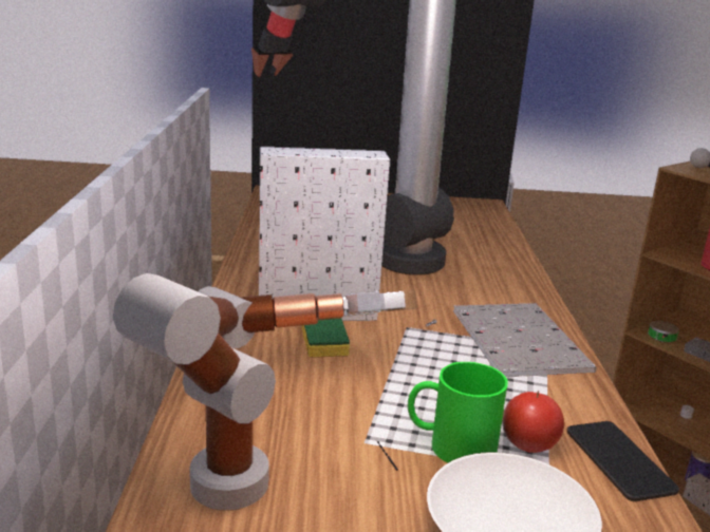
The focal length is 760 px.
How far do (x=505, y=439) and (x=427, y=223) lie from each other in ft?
1.907

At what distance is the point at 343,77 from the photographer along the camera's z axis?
1.924 metres

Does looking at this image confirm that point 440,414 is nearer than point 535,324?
Yes

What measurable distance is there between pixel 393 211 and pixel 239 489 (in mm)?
775

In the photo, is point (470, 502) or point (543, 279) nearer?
point (470, 502)

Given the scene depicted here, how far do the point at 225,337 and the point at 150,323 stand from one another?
0.334 metres

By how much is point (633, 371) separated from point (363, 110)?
1.237 meters

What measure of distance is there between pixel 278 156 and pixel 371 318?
32.5cm

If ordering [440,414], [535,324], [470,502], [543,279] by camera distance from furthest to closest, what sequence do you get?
[543,279]
[535,324]
[440,414]
[470,502]

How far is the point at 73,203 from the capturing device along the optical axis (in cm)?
104.9

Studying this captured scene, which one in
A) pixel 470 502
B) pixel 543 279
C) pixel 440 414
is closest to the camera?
pixel 470 502

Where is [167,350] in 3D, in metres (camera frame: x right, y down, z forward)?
(-0.170, 0.077, 0.698)

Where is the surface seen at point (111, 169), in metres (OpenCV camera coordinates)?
(-0.383, -0.152, 1.213)

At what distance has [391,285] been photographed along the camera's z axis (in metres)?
1.464

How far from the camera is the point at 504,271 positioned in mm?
1564

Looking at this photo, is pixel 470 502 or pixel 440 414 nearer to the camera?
pixel 470 502

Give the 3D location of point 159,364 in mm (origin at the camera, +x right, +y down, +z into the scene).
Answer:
(-397, 201, 1560)

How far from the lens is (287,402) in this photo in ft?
3.490

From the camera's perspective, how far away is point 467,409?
91.6cm

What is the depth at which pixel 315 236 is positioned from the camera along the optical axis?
49.07 inches

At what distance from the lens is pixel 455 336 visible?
1281 mm

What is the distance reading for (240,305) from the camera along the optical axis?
103.8 cm

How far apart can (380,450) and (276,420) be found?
5.88 inches
